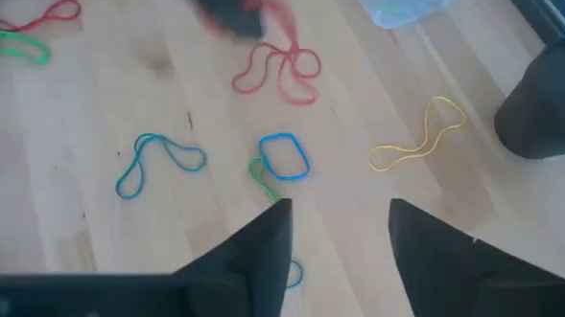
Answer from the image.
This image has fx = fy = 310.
**How far does the blue loop pulled almost square sit to either side of the jaws? Round it. Reply in plain English.**
Relative to the jaws, the side-to-side position of the blue loop pulled almost square is 4 cm left.

